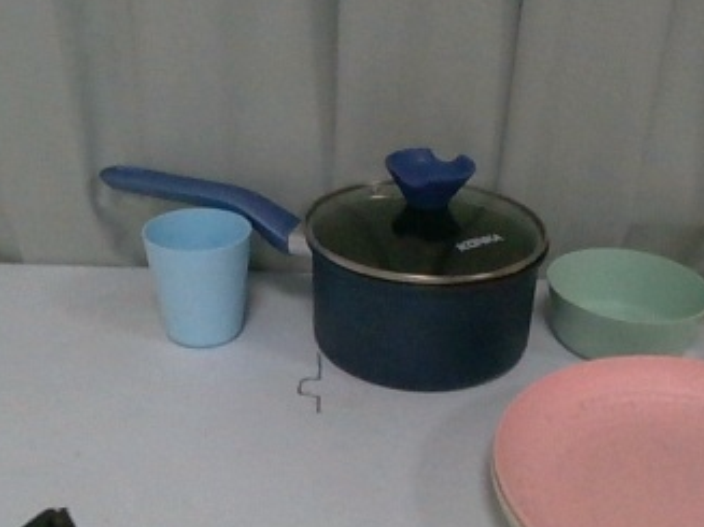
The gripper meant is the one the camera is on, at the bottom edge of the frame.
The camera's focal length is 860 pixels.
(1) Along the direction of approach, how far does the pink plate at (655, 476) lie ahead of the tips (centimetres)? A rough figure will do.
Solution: 31 centimetres
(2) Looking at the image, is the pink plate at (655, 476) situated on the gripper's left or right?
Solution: right
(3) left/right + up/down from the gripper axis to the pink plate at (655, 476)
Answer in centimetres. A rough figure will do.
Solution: 18 centimetres right, 25 centimetres down
